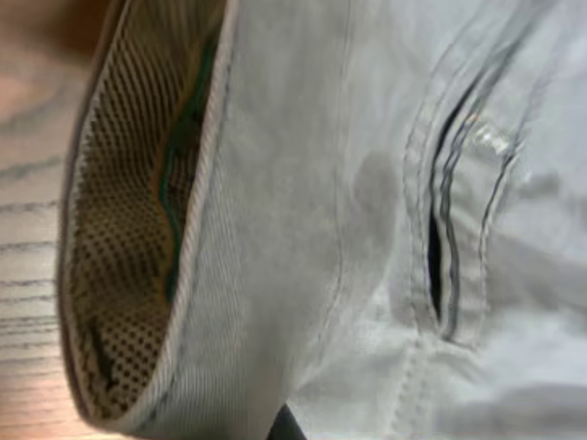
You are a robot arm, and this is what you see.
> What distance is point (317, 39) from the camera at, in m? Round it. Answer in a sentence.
The camera depth at point (317, 39) is 0.14 m.
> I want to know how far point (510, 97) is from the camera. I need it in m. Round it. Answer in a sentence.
Point (510, 97) lies at roughly 0.19 m from the camera.
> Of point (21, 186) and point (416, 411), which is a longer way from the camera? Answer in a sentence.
Of point (21, 186) and point (416, 411), the one with the larger depth is point (416, 411).
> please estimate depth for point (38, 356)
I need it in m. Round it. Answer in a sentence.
Point (38, 356) appears at a camera distance of 0.16 m.
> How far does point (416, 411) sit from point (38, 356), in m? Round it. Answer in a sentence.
Taking depth into account, point (38, 356) and point (416, 411) are 0.17 m apart.
